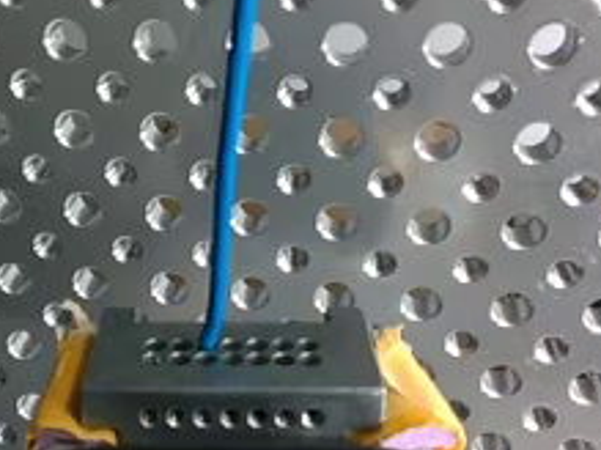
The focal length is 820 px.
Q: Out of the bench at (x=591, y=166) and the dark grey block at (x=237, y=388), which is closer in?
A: the dark grey block
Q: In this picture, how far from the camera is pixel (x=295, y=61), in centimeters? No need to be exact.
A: approximately 17 centimeters
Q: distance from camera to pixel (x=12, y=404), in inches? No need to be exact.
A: approximately 9 inches
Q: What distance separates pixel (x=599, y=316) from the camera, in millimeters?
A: approximately 198 millimeters
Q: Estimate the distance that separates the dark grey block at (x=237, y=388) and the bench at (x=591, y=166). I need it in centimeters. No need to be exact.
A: approximately 11 centimeters
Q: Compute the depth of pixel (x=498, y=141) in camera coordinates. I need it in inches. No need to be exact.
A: approximately 7 inches
